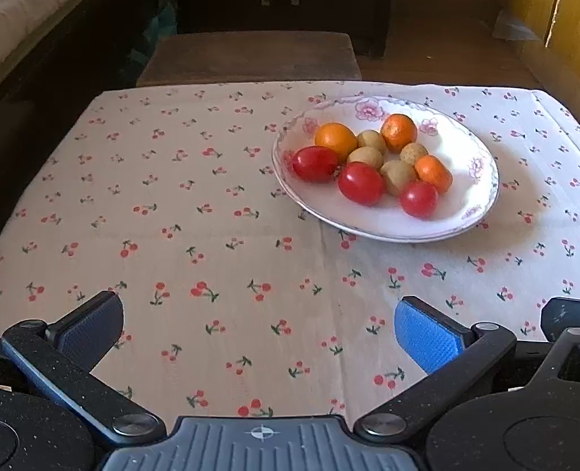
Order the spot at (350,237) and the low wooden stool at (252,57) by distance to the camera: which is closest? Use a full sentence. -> Of the low wooden stool at (252,57) and the spot at (350,237), the one nearer the lens is the spot at (350,237).
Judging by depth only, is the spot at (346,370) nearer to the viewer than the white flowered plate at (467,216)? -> yes
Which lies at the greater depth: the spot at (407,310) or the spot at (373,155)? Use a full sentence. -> Of the spot at (407,310) and the spot at (373,155), the one sitting further away is the spot at (373,155).
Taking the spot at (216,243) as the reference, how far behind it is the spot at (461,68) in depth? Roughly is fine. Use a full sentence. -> The difference in camera distance, the spot at (461,68) minus the spot at (216,243), is 730 mm.
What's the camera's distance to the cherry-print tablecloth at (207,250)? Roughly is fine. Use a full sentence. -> From where the picture was taken, the cherry-print tablecloth at (207,250) is about 298 mm away.
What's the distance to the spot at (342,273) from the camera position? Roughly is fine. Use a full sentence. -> From where the picture was taken, the spot at (342,273) is about 290 mm away.
